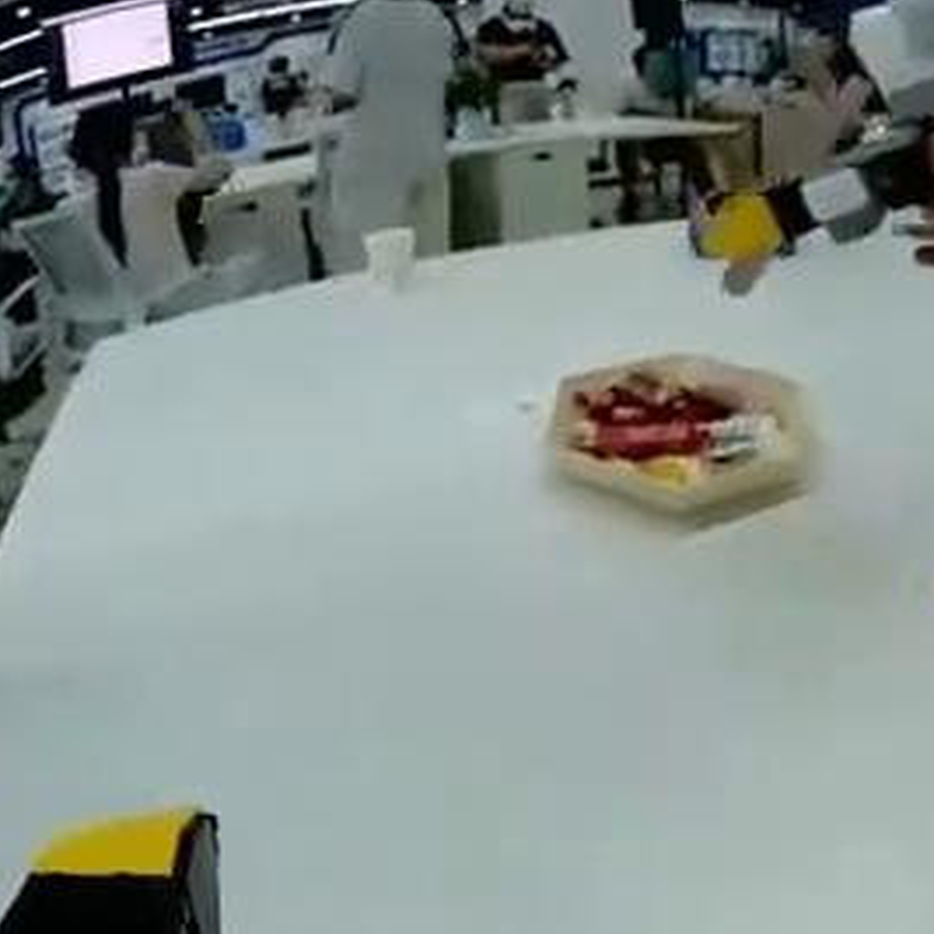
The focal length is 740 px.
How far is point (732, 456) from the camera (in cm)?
51.9
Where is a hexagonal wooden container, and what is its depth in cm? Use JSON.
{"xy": [746, 484], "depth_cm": 48.6}
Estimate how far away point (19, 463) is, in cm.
189.1
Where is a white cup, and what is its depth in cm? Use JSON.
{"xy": [390, 246], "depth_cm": 95.3}
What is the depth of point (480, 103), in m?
3.03
